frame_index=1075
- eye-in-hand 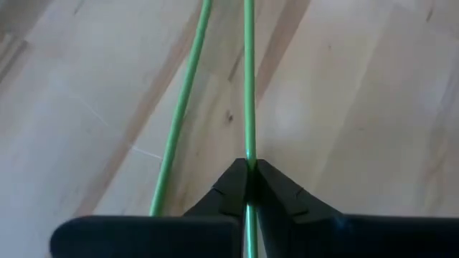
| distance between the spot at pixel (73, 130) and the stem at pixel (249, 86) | 0.084 m. |
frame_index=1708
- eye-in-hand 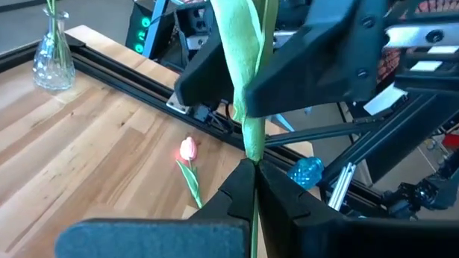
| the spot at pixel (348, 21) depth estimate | 0.107 m. |
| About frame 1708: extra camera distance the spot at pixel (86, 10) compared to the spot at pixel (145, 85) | 1.920 m. |
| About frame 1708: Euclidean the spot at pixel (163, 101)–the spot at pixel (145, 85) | 0.070 m. |
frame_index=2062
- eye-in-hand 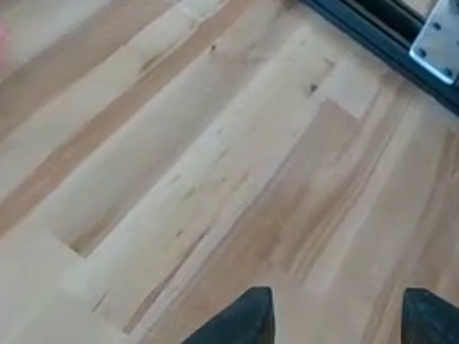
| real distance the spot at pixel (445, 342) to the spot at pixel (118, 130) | 0.343 m. |
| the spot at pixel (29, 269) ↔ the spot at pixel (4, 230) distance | 0.027 m. |
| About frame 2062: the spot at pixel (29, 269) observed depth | 0.327 m. |
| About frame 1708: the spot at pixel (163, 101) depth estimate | 0.573 m. |
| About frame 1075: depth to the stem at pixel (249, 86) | 0.115 m. |
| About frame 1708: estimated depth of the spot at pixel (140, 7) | 1.905 m. |
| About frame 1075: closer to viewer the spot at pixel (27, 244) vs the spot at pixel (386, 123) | The spot at pixel (27, 244). |
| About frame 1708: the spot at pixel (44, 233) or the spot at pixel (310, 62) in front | The spot at pixel (310, 62). |
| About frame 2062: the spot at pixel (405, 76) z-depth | 0.535 m. |
